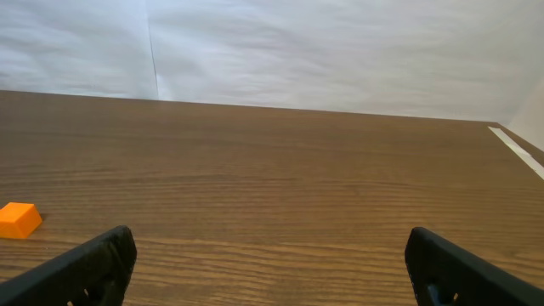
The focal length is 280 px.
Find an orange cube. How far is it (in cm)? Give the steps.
Location: (17, 218)
Endpoints: (21, 202), (21, 238)
Size in pixels = 238 - 202 = 36 px
Actual size ~ 3.8 cm
Depth = focal length * actual size / size in pixels = 280 * 3.8 / 36 = 29.6 cm
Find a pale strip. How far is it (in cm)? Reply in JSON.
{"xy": [514, 146], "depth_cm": 57.8}
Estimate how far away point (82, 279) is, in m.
0.073
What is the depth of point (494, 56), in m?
0.579
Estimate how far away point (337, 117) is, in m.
0.624
